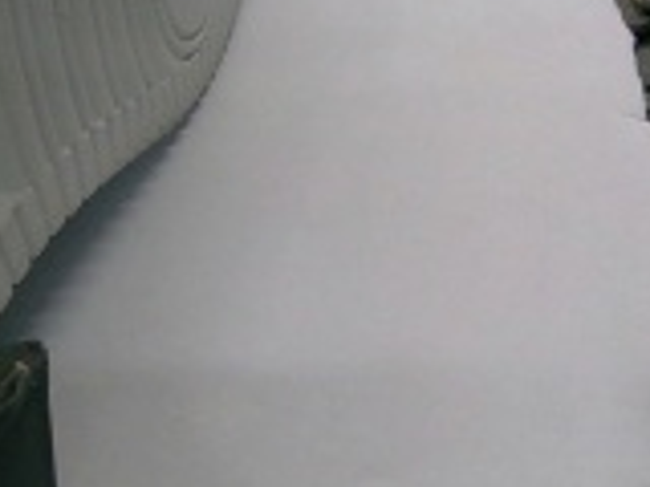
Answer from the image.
Operator: Please tell me whether the spot at (635, 468) or the spot at (119, 273) is farther from the camera.
(A) the spot at (119, 273)
(B) the spot at (635, 468)
Robot: A
Operator: What's the depth of the spot at (436, 233) in this frame?
(A) 14.4 cm
(B) 1.4 cm
(C) 3.1 cm
(D) 6.6 cm
Robot: A
Operator: Please give distance of the spot at (83, 277) from the spot at (290, 269).
(A) 2.0 cm
(B) 3.3 cm
Robot: B
